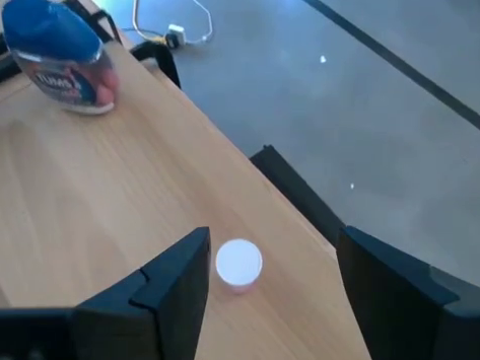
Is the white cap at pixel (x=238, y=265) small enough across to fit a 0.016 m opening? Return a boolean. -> false
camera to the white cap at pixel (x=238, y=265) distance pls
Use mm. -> around 183 mm
